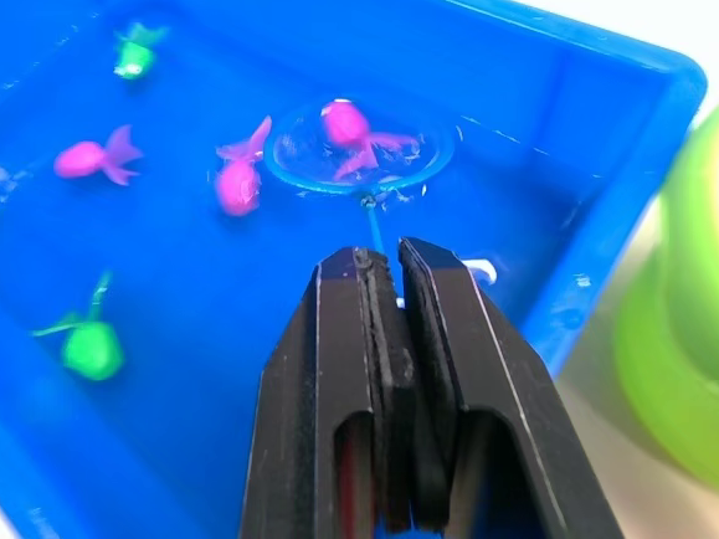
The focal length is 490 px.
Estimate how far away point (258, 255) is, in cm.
19.5
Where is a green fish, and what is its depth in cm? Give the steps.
Position in the image: (137, 57)
Edge pixels: (120, 43), (156, 57)
Size in pixels = √((156 - 120)² + (57 - 43)²) = 39 px
Real size ≈ 2.1 cm
Depth = focal length × real size / size in pixels = 490 × 2.1 / 39 = 26.4 cm
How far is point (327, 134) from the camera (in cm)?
20.9
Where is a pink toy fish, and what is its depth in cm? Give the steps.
Position in the image: (85, 159)
Edge pixels: (67, 177), (138, 149)
Size in pixels = √((138 - 67)² + (177 - 149)²) = 76 px
Real size ≈ 3.4 cm
Depth = focal length × real size / size in pixels = 490 × 3.4 / 76 = 21.9 cm
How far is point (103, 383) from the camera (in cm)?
17.5
